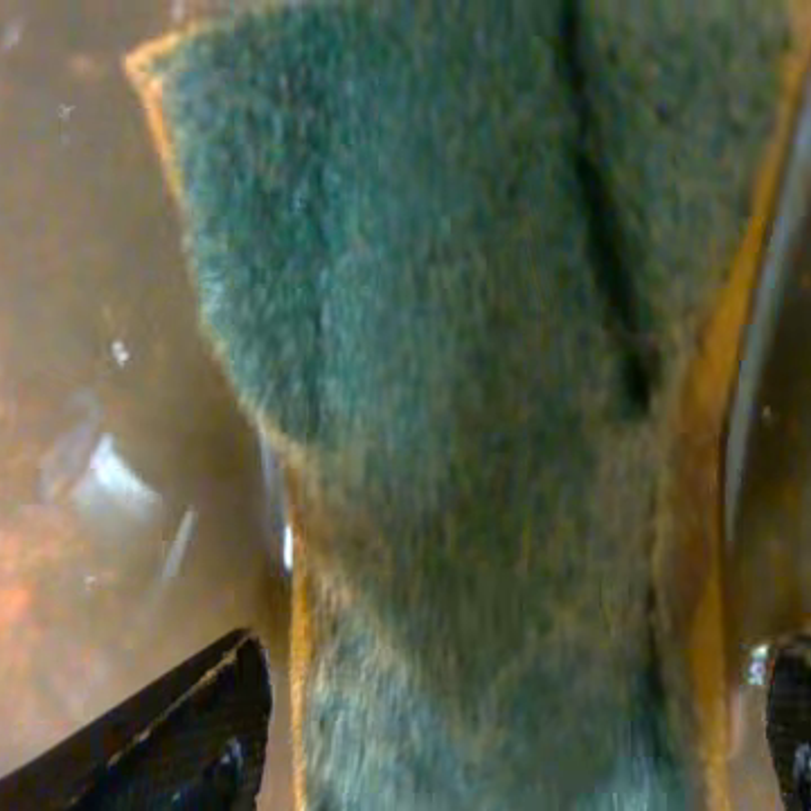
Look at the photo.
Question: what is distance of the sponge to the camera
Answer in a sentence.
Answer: The image puts the sponge at a depth of 2.7 in.

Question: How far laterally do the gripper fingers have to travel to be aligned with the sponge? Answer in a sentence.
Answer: The lateral move that lines the hand up with the sponge is 0.2 in left.

